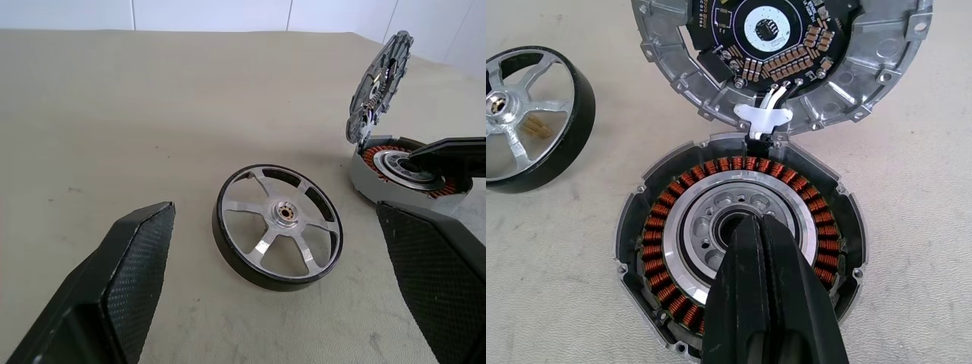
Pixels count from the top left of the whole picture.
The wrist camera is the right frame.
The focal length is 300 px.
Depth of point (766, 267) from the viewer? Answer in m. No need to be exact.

Approximately 0.07 metres

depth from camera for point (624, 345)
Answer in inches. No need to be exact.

Approximately 5 inches

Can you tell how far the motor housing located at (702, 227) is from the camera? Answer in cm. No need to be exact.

Approximately 12 centimetres

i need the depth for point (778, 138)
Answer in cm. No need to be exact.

Approximately 13 centimetres

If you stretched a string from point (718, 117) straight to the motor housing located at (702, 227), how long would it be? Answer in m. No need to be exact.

Approximately 0.05 metres

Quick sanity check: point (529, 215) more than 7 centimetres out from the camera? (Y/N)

Y

